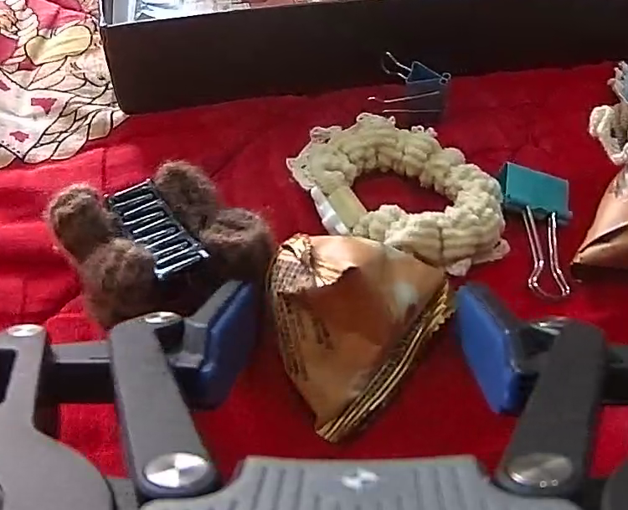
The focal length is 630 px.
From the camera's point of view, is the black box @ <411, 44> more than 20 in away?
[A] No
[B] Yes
A
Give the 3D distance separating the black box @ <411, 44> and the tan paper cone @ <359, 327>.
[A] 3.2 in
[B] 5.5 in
B
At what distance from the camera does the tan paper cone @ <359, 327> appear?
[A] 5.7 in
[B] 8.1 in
A
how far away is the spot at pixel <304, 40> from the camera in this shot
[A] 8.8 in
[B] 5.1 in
A
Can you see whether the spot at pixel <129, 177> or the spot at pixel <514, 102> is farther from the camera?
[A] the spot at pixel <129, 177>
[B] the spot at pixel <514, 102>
B
